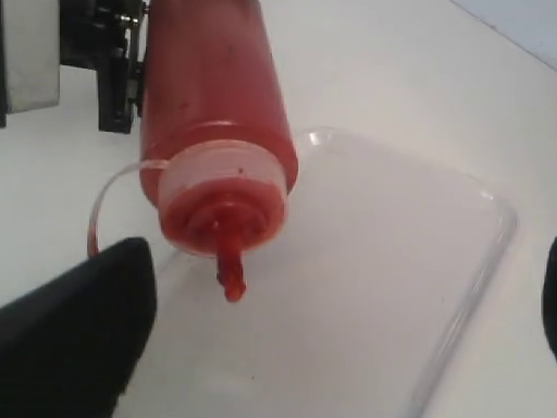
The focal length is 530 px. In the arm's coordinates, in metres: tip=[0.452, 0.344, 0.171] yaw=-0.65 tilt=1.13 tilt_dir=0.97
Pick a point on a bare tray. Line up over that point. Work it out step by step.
Bare tray: pixel (406, 274)
Where the gripper would land: below the image
Offset right in the image ≈ 0.027 m
Offset up in the image ≈ 0.123 m
Image right, in the arm's axes = (cos(yaw), sin(yaw)) = (cos(-0.65), sin(-0.65)) = (0.796, -0.605)
Image up, in the arm's axes = (-sin(yaw), cos(yaw)) = (0.605, 0.796)
Move = offset right * image right + offset up * image up = 0.027 * (0.796, -0.605) + 0.123 * (0.605, 0.796) = (0.096, 0.082) m
Target = tip + move = (0.452, 0.344) + (0.096, 0.082) = (0.548, 0.426) m
Distance to move = sqrt(0.096^2 + 0.082^2) = 0.126 m
Lined up before the move (within 0.02 m)? 0.126 >= 0.02, so no
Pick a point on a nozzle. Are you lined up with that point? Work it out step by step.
Nozzle: pixel (230, 267)
Where the gripper would land: below the image
Offset right in the image ≈ -0.040 m
Offset up in the image ≈ 0.034 m
Image right, in the arm's axes = (cos(yaw), sin(yaw)) = (cos(-0.65), sin(-0.65)) = (0.796, -0.605)
Image up, in the arm's axes = (-sin(yaw), cos(yaw)) = (0.605, 0.796)
Move = offset right * image right + offset up * image up = -0.040 * (0.796, -0.605) + 0.034 * (0.605, 0.796) = (-0.011, 0.051) m
Target = tip + move = (0.452, 0.344) + (-0.011, 0.051) = (0.441, 0.395) m
Distance to move = sqrt((-0.011)^2 + 0.051^2) = 0.052 m
Lined up (within 0.02 m)? 0.052 >= 0.02, so no
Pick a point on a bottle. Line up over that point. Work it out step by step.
Bottle: pixel (211, 99)
Where the gripper would land: below the image
Offset right in the image ≈ -0.051 m
Offset up in the image ≈ 0.095 m
Image right, in the arm's axes = (cos(yaw), sin(yaw)) = (cos(-0.65), sin(-0.65)) = (0.796, -0.605)
Image up, in the arm's axes = (-sin(yaw), cos(yaw)) = (0.605, 0.796)
Move = offset right * image right + offset up * image up = -0.051 * (0.796, -0.605) + 0.095 * (0.605, 0.796) = (0.017, 0.106) m
Target = tip + move = (0.452, 0.344) + (0.017, 0.106) = (0.469, 0.450) m
Distance to move = sqrt(0.017^2 + 0.106^2) = 0.107 m
Lined up before the move (within 0.02 m)? 0.107 >= 0.02, so no
